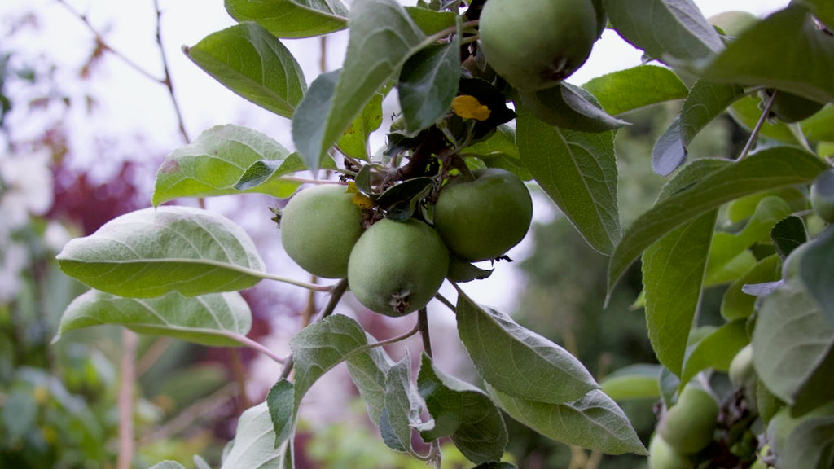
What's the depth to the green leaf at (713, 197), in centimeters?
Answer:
48
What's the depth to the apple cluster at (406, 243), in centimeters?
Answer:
52
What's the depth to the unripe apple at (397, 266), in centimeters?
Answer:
51
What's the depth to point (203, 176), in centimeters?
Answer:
62
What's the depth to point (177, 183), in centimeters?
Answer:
61
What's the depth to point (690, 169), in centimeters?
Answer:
53
